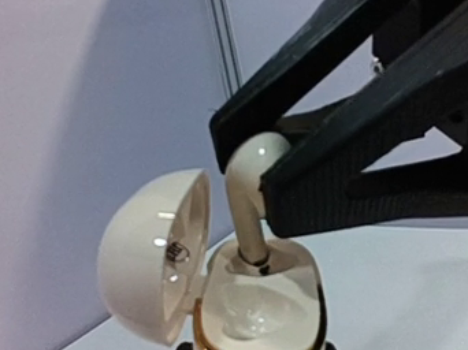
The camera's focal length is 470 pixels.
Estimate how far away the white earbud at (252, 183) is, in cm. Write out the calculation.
Actual size ≈ 2.4 cm
Edges: (240, 250), (262, 133)
Size in the image = √((262 - 240)² + (250 - 133)²) = 119 px
Distance = focal length × actual size / size in the image = 470 × 2.4 / 119 = 9.5 cm
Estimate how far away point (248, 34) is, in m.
1.003
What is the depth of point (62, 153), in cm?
68.6
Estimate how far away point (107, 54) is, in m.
0.772
